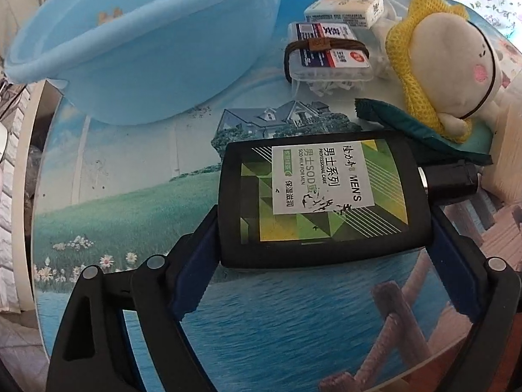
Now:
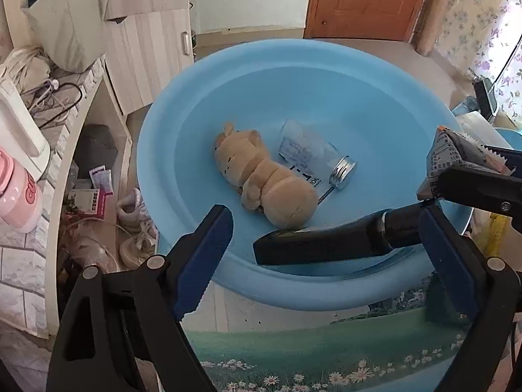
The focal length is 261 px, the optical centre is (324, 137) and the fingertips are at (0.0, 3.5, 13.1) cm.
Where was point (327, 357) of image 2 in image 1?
[164, 225]
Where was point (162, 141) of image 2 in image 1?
[37, 35]
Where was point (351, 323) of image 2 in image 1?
[194, 178]
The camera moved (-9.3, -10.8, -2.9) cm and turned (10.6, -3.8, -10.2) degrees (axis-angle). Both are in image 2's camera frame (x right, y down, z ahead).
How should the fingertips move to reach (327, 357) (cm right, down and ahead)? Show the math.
In image 1: (164, 225)
Lens distortion: too large to triangulate
Depth by eye: about 14.2 cm
Right of the camera: about 0.2 cm
Down from the camera: about 16.3 cm
From the fingertips = (right, down, depth) - fingertips = (0.2, 16.3, 14.2) - (0.0, 3.5, 13.1) = (0.2, 12.8, 1.1) cm
If I closed now, would that point be between the fingertips? no
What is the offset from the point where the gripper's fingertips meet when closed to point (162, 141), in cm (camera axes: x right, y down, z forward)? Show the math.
In image 1: (37, 35)
Lens distortion: too large to triangulate
Depth by eye: about 15.6 cm
Right of the camera: about -11.2 cm
Down from the camera: about 0.3 cm
From the fingertips = (right, down, depth) - fingertips = (-11.2, 0.3, 15.6) - (0.0, 3.5, 13.1) = (-11.2, -3.2, 2.5) cm
If I closed now, would that point be between the fingertips? no
